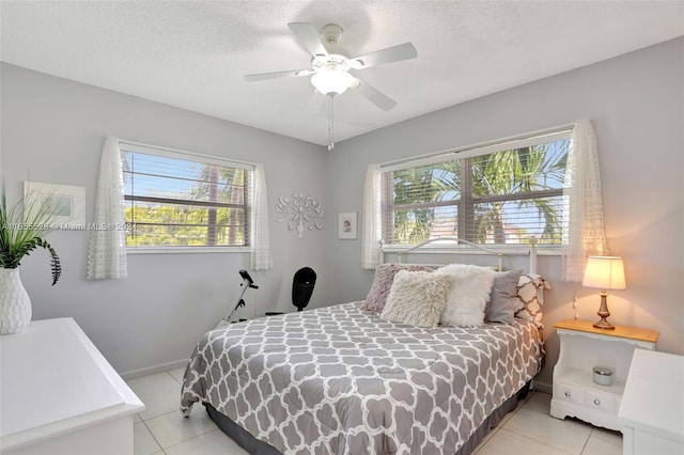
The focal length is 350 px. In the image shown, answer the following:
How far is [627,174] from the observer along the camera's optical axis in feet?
8.32

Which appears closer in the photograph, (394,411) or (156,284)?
(394,411)

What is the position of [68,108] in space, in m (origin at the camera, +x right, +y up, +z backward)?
(-2.25, 0.98, -2.91)

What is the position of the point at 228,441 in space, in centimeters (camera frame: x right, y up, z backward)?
(-70, -132, -217)

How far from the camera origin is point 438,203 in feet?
12.1

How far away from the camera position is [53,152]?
2832 mm

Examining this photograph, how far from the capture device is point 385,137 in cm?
414

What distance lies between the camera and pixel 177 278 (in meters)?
3.48

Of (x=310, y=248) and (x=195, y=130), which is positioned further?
(x=310, y=248)

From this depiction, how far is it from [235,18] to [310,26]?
2.02 feet

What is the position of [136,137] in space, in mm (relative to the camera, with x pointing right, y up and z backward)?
(-1898, 833, -3262)

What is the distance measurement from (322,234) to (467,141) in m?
2.23

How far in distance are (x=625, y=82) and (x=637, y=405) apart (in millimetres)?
2388

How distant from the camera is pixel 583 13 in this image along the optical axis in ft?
6.84

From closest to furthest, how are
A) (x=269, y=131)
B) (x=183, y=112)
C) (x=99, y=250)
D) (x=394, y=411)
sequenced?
(x=394, y=411) < (x=99, y=250) < (x=183, y=112) < (x=269, y=131)

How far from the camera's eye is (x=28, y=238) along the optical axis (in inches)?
82.1

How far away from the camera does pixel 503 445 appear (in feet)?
6.88

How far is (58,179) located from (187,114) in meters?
1.28

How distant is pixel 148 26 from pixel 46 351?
1.91 meters

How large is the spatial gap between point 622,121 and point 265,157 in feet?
11.1

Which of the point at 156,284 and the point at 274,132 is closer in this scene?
the point at 156,284

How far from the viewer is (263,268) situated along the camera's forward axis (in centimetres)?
405

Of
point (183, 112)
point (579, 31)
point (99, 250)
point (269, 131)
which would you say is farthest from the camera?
point (269, 131)
